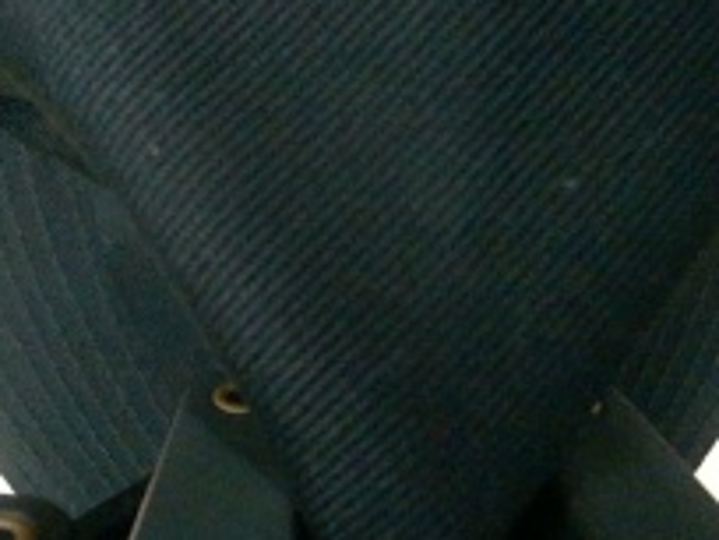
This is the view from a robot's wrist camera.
Question: depth of the surface at (329, 446)
(in mm) No need to be exact. Answer in JSON.
Answer: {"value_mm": 65}

Question: How far is the surface at (562, 135) from me, looking through this camera (mm)? No need to be exact. Answer in JSON.
Answer: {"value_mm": 63}

Question: what depth is the surface at (548, 58) at
(in mm) No need to be exact. Answer in JSON.
Answer: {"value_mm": 63}

Question: How far from the camera would you say the surface at (519, 153) is (mm)? No need to be exact. Answer in JSON.
Answer: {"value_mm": 63}

Question: i need the depth for the surface at (216, 460)
(in mm) No need to be exact. Answer in JSON.
Answer: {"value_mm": 73}

Question: Range to the surface at (466, 308) (mm)? No need to be exact. Answer in JSON.
Answer: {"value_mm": 64}

Question: Depth reading at the surface at (579, 157) (mm)? No need to be exact. Answer in JSON.
Answer: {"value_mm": 64}

